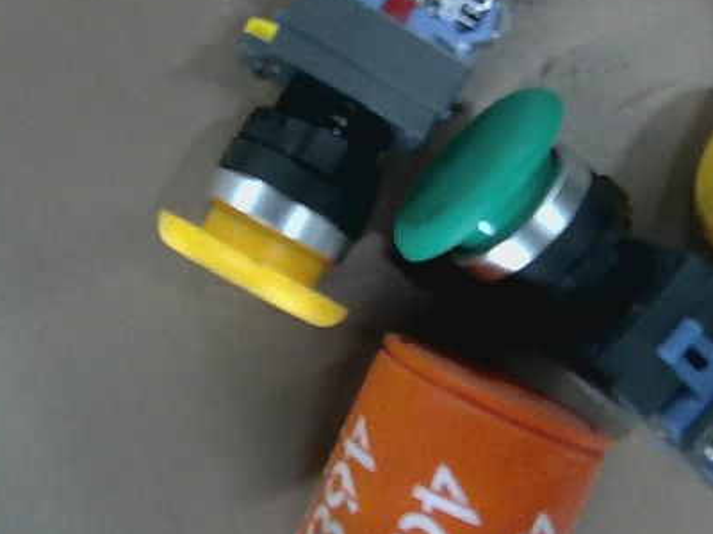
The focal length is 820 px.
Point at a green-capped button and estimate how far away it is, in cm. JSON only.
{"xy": [487, 182], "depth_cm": 13.3}
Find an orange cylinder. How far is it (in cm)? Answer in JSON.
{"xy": [448, 504], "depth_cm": 13.6}
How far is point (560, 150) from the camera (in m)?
0.143
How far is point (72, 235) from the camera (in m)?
0.169
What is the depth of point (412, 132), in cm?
14.3
